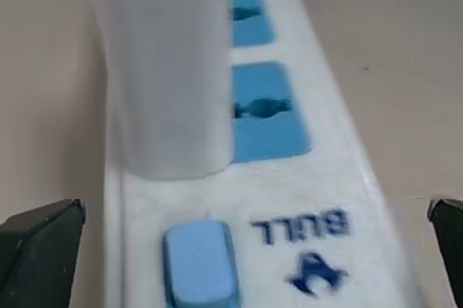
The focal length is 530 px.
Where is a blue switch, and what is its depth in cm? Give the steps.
Position in the image: (197, 268)
Edges: (163, 274), (235, 264)
Size in the image = sqrt((235 - 163)**2 + (274 - 264)**2) = 73 px
Actual size ~ 1.2 cm
Distance from the camera = focal length * actual size / size in the image = 530 * 1.2 / 73 = 8.7 cm
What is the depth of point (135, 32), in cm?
8.4
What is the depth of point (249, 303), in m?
0.087
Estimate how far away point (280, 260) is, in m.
0.092
